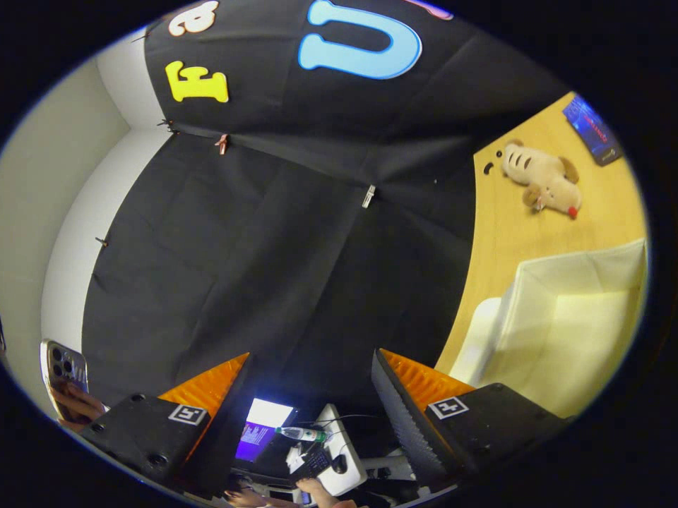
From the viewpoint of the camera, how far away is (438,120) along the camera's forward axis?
57.5 centimetres

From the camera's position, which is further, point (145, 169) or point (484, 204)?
point (145, 169)

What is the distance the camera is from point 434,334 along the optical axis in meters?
0.866

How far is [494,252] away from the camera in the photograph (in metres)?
0.472

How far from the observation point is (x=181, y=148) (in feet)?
2.753

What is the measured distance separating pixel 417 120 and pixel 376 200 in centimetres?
44.2

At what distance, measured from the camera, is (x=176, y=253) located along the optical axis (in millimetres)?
707

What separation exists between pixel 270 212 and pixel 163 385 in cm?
88.7

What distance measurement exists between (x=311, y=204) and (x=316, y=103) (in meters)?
0.456

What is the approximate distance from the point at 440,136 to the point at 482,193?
0.908 feet

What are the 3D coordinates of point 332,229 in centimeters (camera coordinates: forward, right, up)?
(88.8, -2.2, 10.8)

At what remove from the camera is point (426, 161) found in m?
0.786

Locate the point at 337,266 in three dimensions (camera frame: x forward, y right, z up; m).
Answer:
(0.852, -0.003, -0.052)

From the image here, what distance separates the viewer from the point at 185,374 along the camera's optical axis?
57.5cm

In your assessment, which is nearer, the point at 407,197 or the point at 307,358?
the point at 307,358

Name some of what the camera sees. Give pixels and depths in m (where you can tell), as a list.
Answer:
- storage box (570, 324)
- light wood-tone tabletop (507, 219): 0.445 m

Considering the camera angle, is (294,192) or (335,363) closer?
(335,363)

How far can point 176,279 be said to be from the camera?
680 mm
